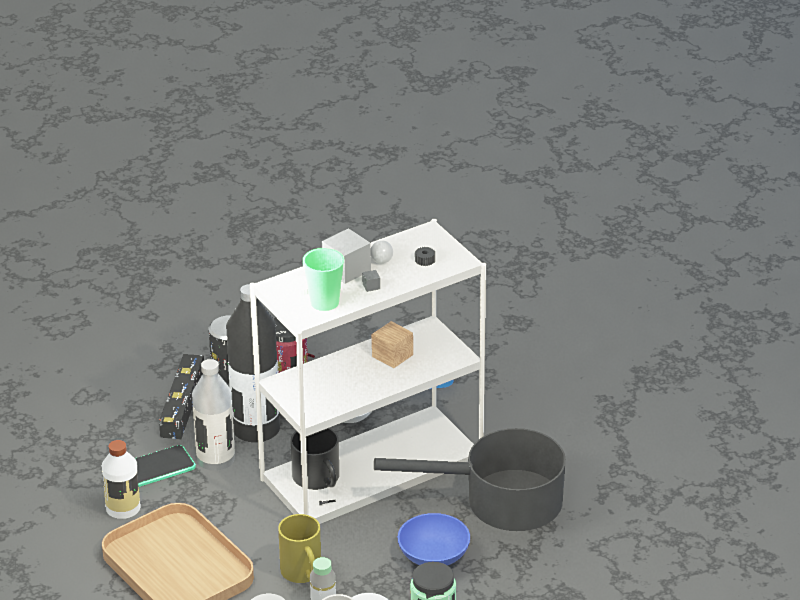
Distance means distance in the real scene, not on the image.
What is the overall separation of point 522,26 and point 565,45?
12.8cm

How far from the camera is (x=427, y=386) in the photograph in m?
4.472

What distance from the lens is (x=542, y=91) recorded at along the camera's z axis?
5.667 metres

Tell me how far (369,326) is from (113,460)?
2.324 ft

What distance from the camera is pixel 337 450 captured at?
453.6 centimetres

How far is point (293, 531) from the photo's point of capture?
4.398 meters

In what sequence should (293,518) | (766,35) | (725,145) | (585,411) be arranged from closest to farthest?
(293,518)
(585,411)
(725,145)
(766,35)

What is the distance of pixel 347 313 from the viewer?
4281 millimetres

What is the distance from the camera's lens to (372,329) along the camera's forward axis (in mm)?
4963

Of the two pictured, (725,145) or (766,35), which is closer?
(725,145)

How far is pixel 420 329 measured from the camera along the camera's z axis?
4.588 m

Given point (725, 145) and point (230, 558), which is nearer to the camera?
point (230, 558)

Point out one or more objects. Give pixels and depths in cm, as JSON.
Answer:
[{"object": "mug", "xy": [298, 546], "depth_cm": 433.1}, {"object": "tray", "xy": [177, 556], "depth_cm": 443.3}]

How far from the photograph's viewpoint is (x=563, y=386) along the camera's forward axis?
15.790 ft

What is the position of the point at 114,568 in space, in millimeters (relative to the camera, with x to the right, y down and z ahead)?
(-488, 459, 4405)

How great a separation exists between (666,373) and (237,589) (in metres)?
0.981

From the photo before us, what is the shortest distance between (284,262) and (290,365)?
1.397 ft

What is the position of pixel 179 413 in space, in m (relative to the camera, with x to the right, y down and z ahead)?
(-0.401, 0.207, 4.693)
